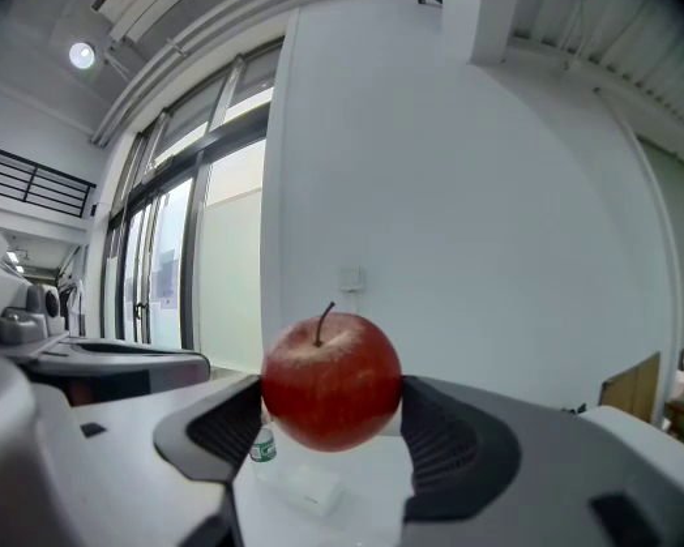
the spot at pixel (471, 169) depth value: 0.600 meters
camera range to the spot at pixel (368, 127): 0.712 meters
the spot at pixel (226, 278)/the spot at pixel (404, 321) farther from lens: The spot at pixel (226, 278)
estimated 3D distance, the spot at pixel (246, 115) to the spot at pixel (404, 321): 1.802 meters
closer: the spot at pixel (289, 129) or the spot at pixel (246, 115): The spot at pixel (289, 129)
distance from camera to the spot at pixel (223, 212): 1.261 meters
